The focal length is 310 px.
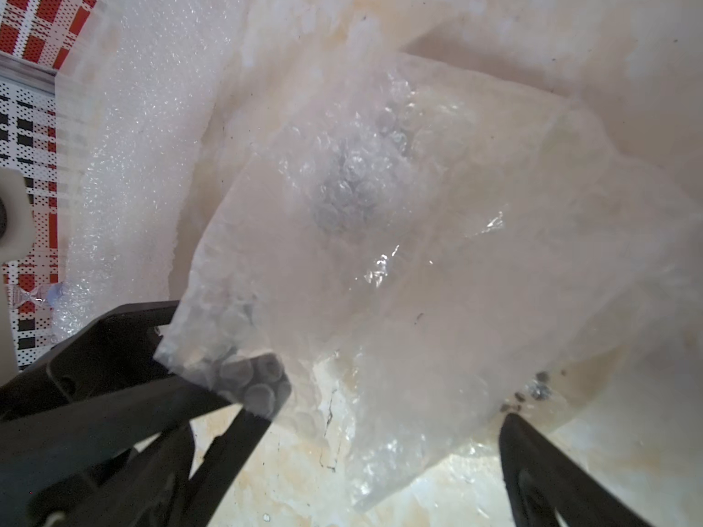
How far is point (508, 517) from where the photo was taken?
0.459 feet

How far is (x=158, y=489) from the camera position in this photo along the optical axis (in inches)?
3.07

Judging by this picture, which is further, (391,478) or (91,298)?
(91,298)

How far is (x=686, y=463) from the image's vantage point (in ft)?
0.367

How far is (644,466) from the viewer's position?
11.7 cm

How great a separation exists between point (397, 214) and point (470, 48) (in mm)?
89

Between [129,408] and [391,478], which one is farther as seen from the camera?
[391,478]

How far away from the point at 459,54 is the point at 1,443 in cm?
21.5

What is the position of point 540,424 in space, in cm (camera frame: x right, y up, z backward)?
(7.6, -6.1, -12.7)

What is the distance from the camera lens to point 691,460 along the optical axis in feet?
0.366

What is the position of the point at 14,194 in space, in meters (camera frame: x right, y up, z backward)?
(-0.134, 0.026, -0.117)

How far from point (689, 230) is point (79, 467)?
200 millimetres

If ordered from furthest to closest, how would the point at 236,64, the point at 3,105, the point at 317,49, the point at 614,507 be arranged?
1. the point at 3,105
2. the point at 236,64
3. the point at 317,49
4. the point at 614,507

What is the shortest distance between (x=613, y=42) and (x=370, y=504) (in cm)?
23.1

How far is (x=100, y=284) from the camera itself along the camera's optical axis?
0.395 meters

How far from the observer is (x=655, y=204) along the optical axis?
11.6cm

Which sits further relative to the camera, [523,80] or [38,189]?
[38,189]

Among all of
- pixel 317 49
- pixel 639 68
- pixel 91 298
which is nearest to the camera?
pixel 639 68

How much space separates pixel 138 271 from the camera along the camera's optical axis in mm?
339

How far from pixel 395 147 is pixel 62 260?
2.229 ft

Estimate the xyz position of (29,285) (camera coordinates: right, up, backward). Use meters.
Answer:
(-0.608, -0.039, -0.555)

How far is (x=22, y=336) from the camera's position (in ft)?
1.768

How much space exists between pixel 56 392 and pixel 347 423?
0.457 feet
